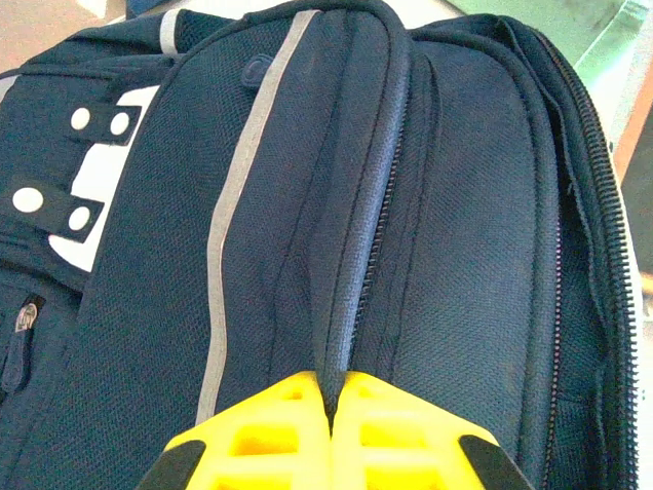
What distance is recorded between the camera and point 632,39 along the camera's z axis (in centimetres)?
31.5

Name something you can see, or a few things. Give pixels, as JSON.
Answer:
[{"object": "zip", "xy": [382, 194]}]

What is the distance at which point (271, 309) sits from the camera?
11.8 centimetres

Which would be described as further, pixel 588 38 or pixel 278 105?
pixel 588 38

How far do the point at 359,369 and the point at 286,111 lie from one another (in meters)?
0.082

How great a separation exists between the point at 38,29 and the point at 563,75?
427mm

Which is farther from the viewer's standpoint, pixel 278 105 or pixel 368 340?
pixel 278 105

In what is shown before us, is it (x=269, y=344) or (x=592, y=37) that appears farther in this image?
(x=592, y=37)

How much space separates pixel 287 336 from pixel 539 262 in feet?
0.226

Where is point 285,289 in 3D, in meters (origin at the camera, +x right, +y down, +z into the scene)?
(-0.012, 0.013, 0.117)

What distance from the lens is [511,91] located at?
118 mm

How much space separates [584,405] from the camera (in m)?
0.097

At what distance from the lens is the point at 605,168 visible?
0.098 metres

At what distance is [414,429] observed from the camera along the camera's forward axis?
6.9 cm

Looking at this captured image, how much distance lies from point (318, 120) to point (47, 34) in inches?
14.71

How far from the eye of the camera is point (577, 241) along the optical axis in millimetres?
108

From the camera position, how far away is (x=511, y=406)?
0.093 metres

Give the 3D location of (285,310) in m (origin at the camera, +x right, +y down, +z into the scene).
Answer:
(-0.012, 0.019, 0.115)
